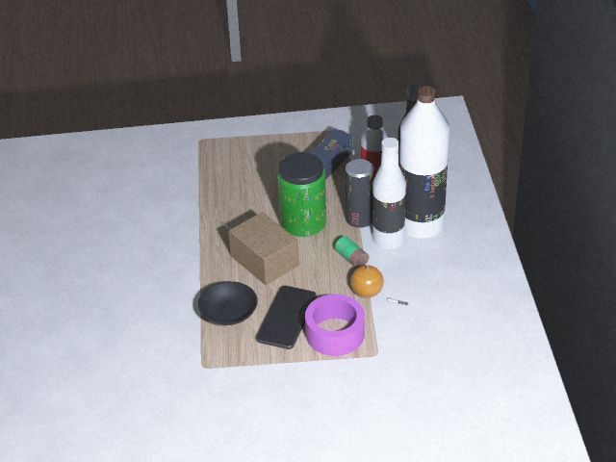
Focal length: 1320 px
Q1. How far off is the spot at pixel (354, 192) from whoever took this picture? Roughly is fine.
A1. 2.5 m

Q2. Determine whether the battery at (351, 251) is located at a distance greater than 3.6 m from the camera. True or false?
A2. False

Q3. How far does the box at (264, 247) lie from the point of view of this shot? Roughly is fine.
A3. 2.4 m

